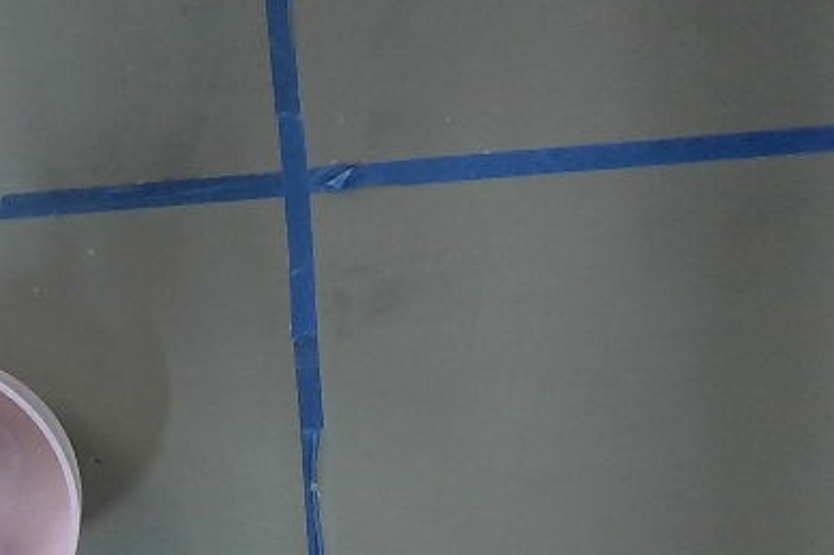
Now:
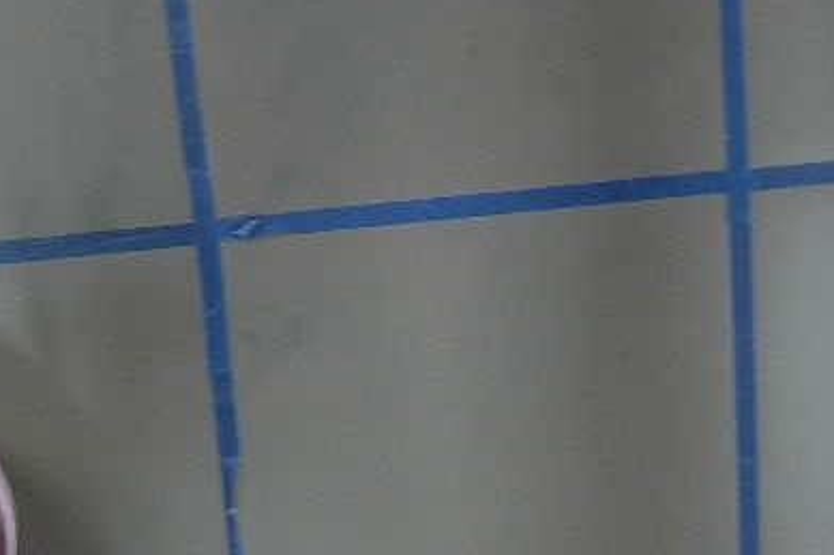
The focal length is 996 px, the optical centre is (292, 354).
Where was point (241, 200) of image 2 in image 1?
[335, 147]
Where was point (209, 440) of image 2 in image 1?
[291, 410]
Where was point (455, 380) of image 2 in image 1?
[566, 353]
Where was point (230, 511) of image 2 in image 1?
[310, 486]
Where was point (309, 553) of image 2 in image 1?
[396, 535]
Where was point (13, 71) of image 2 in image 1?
[88, 1]
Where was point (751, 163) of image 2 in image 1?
out of view
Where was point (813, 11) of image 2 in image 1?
out of view
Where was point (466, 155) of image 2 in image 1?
[591, 100]
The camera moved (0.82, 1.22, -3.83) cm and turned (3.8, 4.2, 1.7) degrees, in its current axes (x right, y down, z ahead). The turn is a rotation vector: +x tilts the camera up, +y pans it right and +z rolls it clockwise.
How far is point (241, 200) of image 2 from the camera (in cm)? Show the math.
Same point in image 1: (335, 147)
Lens distortion: small
With the camera's turn undone = (335, 147) rotated by (-3.8, -4.2, -1.7) degrees = (257, 215)
Disparity in x = 257 − 241 = 16 px
Pixels from centre = 257 − 292 = -35 px
Depth = (focal length × move right − pixels from centre × move ahead) ÷ disparity = (996 × 0.82 − (-35) × (-3.83)) ÷ 16 = (816.72 − 134.05) ÷ 16 = 682.67 ÷ 16 = 42.7 cm
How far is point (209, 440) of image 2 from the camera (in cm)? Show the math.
Same point in image 1: (291, 410)
Lens distortion: small
With the camera's turn undone = (291, 410) rotated by (-3.8, -4.2, -1.7) degrees = (220, 478)
Disparity in y = 478 − 440 = 38 px
Pixels from centre = 478 − 354 = 124 px
Depth = (focal length × move down − pixels from centre × move ahead) ÷ disparity = (996 × 1.22 − 124 × (-3.83)) ÷ 38 = (1215.12 − (-474.92)) ÷ 38 = 1690.04 ÷ 38 = 44.5 cm
